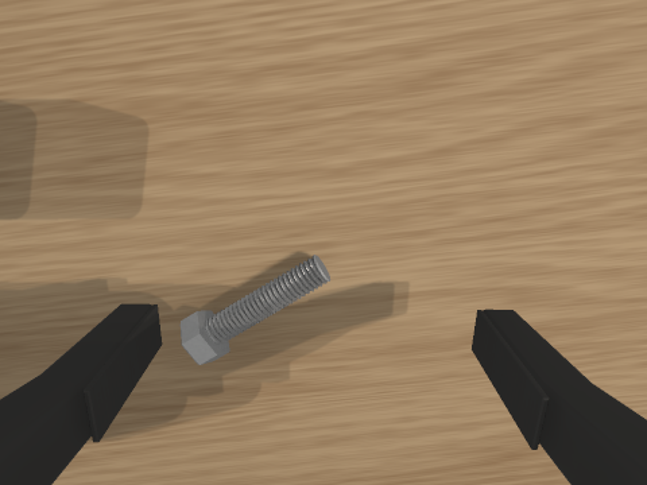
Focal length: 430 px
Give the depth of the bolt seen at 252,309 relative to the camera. 10.7 cm
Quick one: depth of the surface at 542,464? 13.6 cm
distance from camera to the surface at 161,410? 12.7 cm
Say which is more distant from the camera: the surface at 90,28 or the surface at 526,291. the surface at 526,291
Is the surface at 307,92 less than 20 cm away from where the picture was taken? yep
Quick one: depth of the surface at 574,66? 9.9 cm
